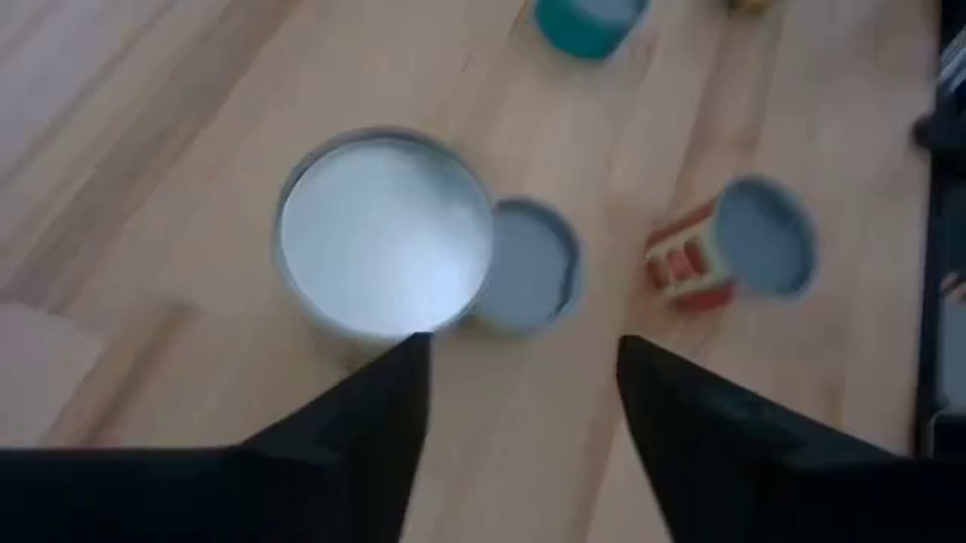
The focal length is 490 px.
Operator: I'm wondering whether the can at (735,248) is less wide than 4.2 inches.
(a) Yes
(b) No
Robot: (a) Yes
